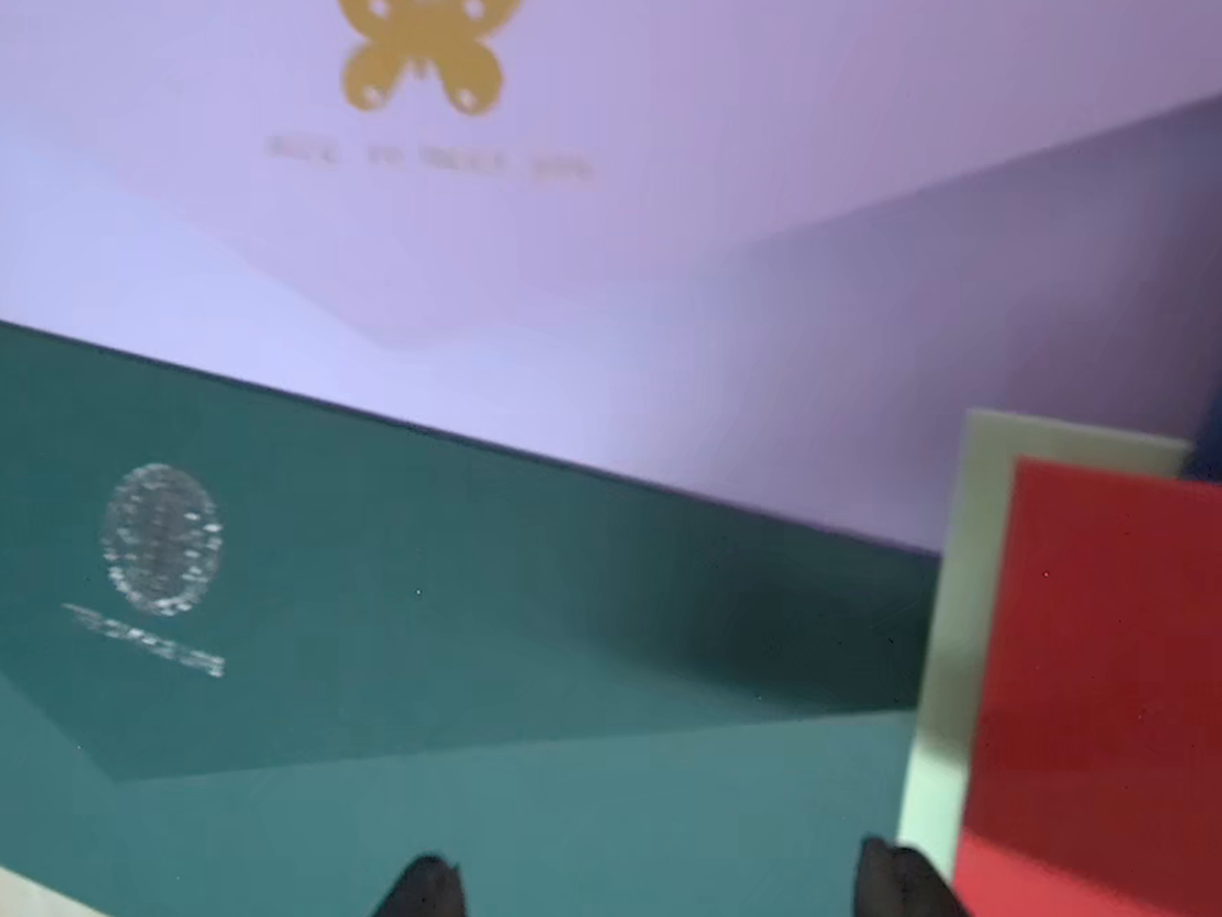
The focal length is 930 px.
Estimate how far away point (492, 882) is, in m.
0.148
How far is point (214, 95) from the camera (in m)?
0.129
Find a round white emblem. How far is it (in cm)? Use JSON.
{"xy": [161, 527], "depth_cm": 15.2}
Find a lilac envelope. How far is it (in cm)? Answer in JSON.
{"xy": [847, 150], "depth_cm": 10.4}
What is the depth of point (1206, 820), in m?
0.097
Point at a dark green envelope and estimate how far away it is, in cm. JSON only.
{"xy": [570, 677], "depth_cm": 13.4}
